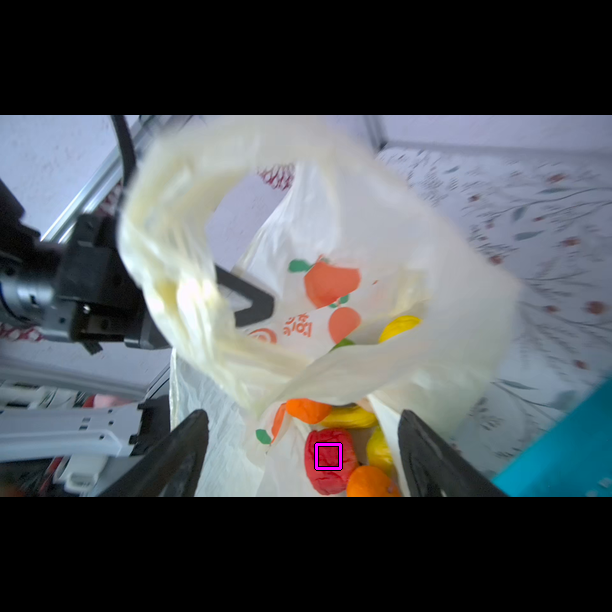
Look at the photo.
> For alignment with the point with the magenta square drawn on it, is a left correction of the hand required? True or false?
False
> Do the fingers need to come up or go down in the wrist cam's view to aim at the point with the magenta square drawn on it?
Down
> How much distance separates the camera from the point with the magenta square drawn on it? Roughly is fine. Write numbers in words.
Twenty-six centimetres
